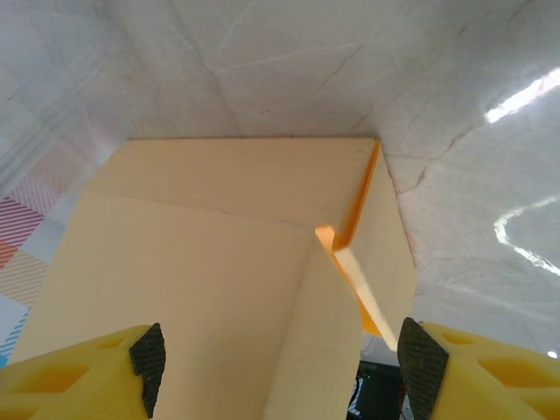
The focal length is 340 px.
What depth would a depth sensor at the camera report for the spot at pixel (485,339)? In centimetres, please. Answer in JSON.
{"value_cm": 7.5}

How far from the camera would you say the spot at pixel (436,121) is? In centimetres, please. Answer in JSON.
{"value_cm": 9.9}

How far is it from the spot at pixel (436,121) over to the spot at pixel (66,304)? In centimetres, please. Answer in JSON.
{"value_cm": 17.0}

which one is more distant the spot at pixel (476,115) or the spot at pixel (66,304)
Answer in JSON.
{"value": "spot at pixel (66,304)"}

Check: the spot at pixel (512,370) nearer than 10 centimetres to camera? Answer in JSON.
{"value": true}

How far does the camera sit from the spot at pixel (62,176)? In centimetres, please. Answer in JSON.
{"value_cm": 33.9}

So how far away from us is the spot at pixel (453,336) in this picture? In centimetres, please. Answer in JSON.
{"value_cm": 7.8}

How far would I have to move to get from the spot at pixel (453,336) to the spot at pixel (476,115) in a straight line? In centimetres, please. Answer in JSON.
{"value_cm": 5.8}

